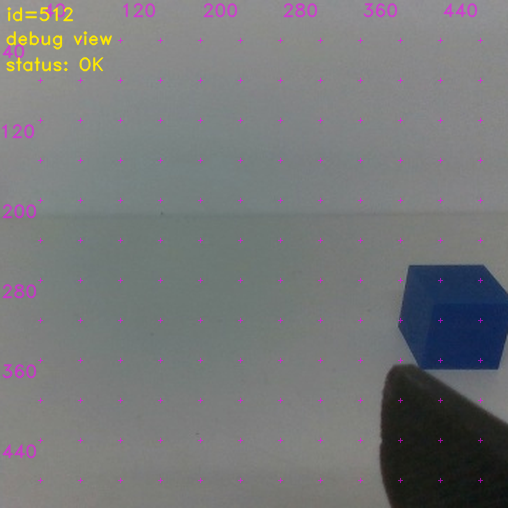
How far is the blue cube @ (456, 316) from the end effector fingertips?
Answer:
32 cm
